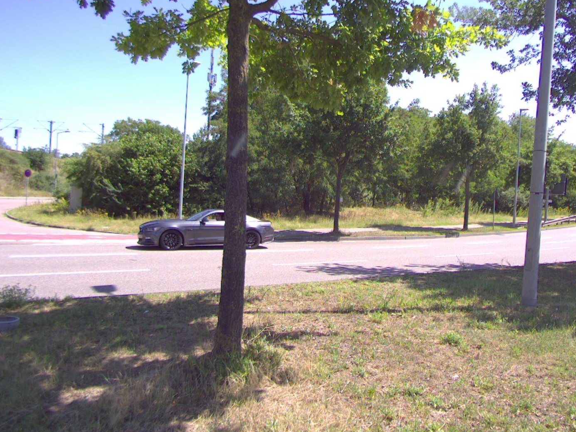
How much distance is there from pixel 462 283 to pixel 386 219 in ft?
72.9

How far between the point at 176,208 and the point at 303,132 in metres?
11.8

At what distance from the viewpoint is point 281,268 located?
944 centimetres

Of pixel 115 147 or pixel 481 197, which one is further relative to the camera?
pixel 481 197

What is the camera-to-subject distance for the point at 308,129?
19.1 metres

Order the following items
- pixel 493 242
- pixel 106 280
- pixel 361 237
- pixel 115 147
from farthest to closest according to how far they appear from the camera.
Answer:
1. pixel 115 147
2. pixel 361 237
3. pixel 493 242
4. pixel 106 280

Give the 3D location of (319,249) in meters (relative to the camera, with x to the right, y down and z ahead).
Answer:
(1.10, 1.13, 14.13)

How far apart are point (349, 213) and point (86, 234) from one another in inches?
793

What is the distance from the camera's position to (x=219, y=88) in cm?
345

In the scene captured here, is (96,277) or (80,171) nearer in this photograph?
(96,277)

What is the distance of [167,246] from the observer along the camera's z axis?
14.0m

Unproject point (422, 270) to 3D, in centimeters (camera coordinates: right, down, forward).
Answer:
(284, 111, 851)

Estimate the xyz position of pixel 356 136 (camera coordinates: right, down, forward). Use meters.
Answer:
(3.86, -4.30, 22.88)

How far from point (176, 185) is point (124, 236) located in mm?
10524

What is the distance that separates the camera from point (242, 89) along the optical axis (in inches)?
131

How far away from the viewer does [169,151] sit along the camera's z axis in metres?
27.2

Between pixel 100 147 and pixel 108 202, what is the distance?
13.2 feet

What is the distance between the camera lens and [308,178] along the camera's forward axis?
33371 mm

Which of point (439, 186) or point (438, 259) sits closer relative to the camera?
point (438, 259)

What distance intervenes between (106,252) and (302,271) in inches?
234

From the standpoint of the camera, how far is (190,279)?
804 cm

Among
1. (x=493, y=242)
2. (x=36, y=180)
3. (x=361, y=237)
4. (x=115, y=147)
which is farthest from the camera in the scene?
(x=36, y=180)

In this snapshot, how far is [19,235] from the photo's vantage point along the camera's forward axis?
1624 cm
